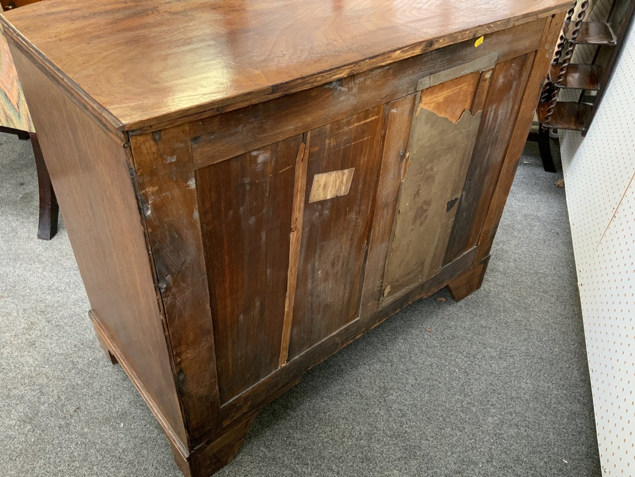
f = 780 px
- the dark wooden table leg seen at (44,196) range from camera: 2.68 m
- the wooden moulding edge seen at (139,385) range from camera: 1.98 m
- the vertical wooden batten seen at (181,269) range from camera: 1.52 m
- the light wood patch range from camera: 1.71 m
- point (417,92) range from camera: 1.74 m
